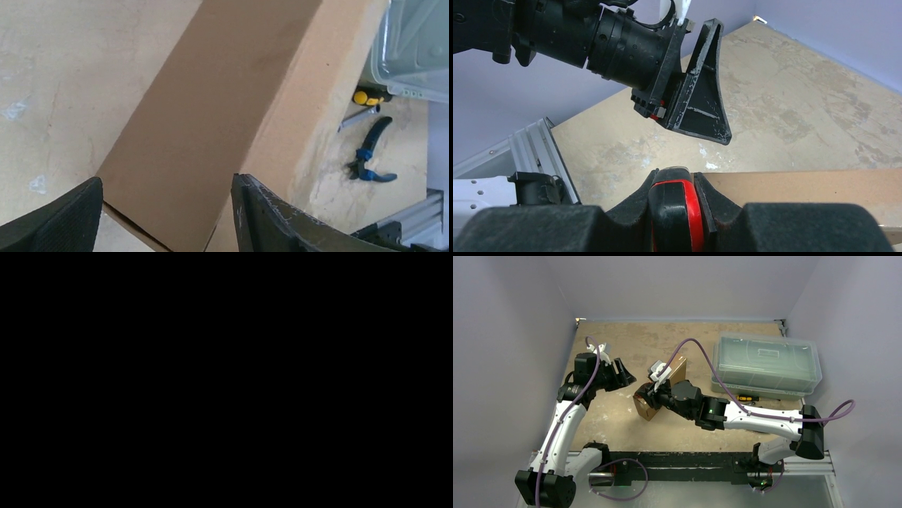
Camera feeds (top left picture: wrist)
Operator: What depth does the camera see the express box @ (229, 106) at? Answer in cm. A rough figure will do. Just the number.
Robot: 23
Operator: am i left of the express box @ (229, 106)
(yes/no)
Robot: yes
